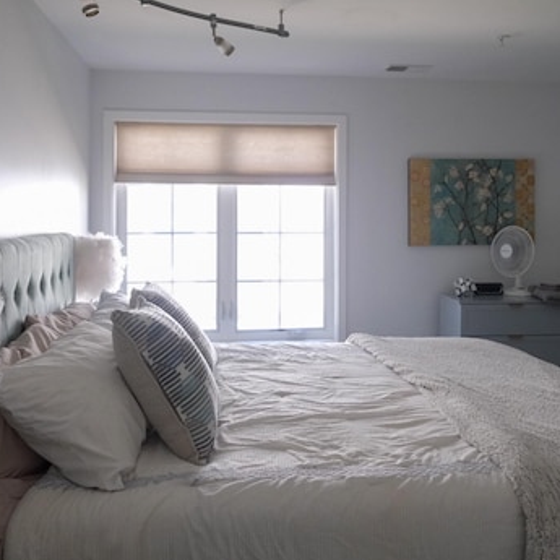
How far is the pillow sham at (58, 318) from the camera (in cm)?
216.4
